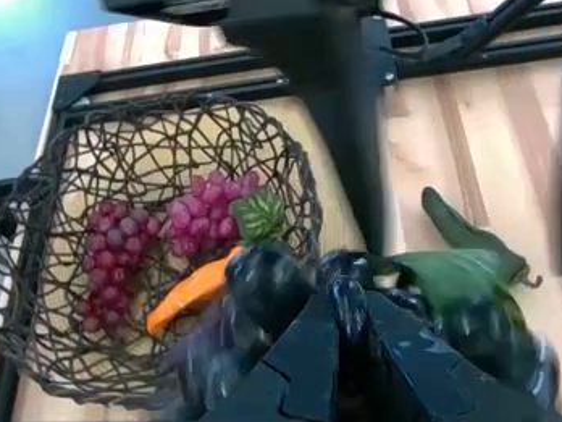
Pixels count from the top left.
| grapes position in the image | (x=202, y=219) |
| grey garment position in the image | Not in the image. |
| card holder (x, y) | Card holder not visible. |
